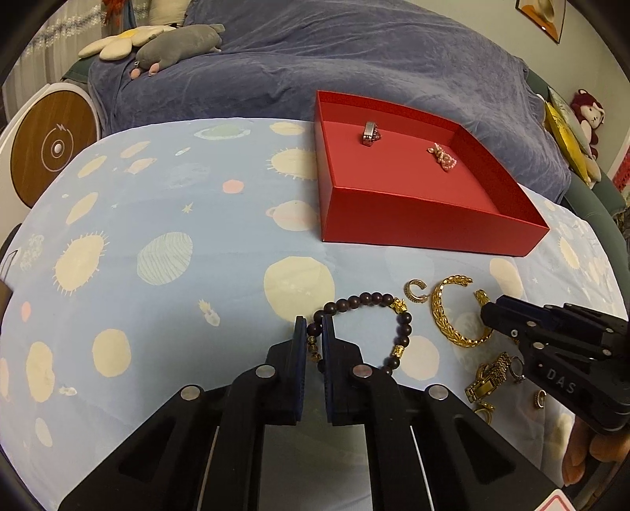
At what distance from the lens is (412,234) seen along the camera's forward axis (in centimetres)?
17.3

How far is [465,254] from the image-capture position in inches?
7.63

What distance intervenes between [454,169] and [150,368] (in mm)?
397

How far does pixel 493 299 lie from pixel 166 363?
0.247 metres

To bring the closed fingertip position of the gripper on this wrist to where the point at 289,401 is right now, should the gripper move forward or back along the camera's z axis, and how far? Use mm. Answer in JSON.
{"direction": "back", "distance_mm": 66}

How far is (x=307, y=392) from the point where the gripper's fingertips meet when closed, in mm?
36

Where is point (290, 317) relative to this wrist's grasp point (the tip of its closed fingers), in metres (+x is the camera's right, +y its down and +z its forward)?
(-0.015, -0.003, 0.012)

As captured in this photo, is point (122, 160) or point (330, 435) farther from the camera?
point (122, 160)

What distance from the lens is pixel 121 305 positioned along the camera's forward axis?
126mm

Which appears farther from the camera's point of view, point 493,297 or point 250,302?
point 493,297

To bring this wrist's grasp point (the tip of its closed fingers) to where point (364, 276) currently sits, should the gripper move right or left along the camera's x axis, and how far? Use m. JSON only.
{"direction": "right", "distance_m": 0.033}

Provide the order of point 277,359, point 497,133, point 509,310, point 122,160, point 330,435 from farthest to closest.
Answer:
point 497,133, point 122,160, point 509,310, point 330,435, point 277,359

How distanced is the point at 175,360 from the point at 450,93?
1140 millimetres

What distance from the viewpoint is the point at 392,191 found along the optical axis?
22.8 centimetres

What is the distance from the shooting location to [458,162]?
1.007 feet

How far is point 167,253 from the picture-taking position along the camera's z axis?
156mm

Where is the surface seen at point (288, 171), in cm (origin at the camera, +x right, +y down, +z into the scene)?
(-2.8, -9.1, 22.6)

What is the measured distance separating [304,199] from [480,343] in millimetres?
183

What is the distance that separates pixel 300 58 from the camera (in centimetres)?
69.7

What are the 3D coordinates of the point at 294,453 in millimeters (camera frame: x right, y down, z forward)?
(-11, 97, 97)

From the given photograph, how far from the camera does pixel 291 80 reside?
0.596m

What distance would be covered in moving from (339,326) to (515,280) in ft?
0.634

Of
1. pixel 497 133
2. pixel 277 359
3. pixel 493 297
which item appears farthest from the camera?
pixel 497 133

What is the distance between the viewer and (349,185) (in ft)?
0.732

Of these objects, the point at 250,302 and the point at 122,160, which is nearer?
the point at 250,302

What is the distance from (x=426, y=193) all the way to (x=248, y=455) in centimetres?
26.9

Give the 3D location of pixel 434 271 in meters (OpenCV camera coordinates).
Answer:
(0.093, 0.006, 0.177)
